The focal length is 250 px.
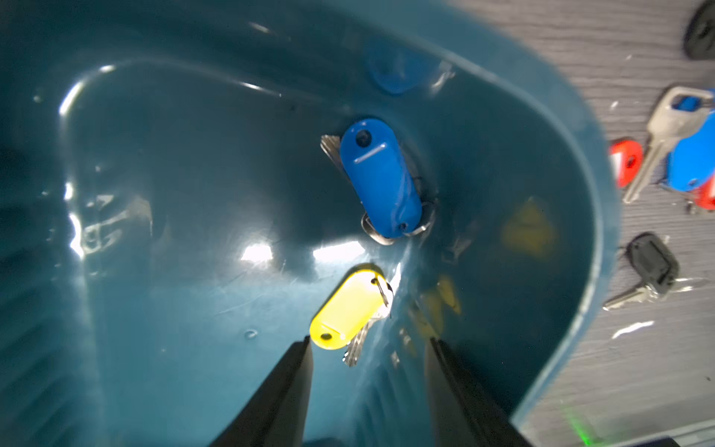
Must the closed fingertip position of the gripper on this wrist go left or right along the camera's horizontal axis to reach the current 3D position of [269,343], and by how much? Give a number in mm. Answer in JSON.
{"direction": "left", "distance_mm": 47}

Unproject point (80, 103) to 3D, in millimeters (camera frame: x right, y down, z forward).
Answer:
(-87, -32, 77)

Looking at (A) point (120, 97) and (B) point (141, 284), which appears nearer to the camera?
(A) point (120, 97)

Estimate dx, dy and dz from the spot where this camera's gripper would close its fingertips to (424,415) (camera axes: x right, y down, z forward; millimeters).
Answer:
(25, 26, 7)

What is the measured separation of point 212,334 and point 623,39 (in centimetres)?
21.5

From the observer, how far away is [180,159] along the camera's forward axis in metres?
0.088

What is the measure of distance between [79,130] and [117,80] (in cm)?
2.1

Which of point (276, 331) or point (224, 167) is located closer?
point (224, 167)

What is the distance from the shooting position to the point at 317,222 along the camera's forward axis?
10.6 cm

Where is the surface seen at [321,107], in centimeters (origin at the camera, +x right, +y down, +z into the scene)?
(-1.4, -3.6, 8.8)

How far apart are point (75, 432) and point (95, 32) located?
0.162 m

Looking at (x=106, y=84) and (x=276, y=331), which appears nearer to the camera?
(x=106, y=84)

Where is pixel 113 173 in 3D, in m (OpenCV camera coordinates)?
(-0.086, -0.014, 0.086)

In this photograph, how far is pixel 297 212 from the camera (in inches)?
4.05

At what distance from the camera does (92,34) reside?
6.7 centimetres

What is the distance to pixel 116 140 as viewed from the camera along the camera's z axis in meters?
0.082

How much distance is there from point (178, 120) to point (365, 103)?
0.205 ft

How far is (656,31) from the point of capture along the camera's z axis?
0.334 feet

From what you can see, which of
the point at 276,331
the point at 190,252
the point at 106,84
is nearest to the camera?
the point at 106,84

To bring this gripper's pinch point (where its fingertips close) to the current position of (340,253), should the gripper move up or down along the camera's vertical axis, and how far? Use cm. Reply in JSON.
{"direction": "up", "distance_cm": 3.5}

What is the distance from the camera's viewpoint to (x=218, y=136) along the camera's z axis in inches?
3.42

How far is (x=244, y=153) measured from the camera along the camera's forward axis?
0.091m

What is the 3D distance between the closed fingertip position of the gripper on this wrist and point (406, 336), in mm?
33

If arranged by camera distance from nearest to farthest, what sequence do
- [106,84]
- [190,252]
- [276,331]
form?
1. [106,84]
2. [190,252]
3. [276,331]

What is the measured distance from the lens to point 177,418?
13.5cm

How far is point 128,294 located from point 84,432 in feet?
0.254

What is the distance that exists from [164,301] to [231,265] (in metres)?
0.034
